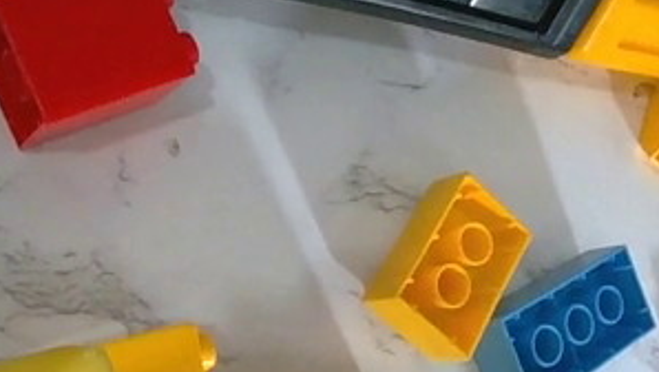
**Question:** If the rule is 'grab the blue lego located at [582, 313] unless it is farther from the camera than the red lego located at [76, 52]', should the blue lego located at [582, 313] be grabbed?
**Answer:** no

**Question:** At a constant speed, which of the red lego located at [76, 52] or the blue lego located at [582, 313] would the camera reach later if heading straight for it?
**Answer:** the blue lego

**Question:** If the blue lego located at [582, 313] were knocked directly away from the yellow lego located at [438, 286], would it slide toward the left or right edge of the picture?
**Answer:** right

**Question:** Measuring distance in pixels from the image's bottom edge, which of the yellow lego located at [438, 286] or the red lego located at [76, 52] is farther?
**Answer:** the red lego

**Question:** From the camera's view, the blue lego located at [582, 313] is not on which side of the red lego located at [76, 52]: left or right?
**Answer:** left

**Question:** With y measured downward from the top of the image, whose center has the lower y number, the red lego located at [76, 52] or the blue lego located at [582, 313]?
**Answer:** the red lego

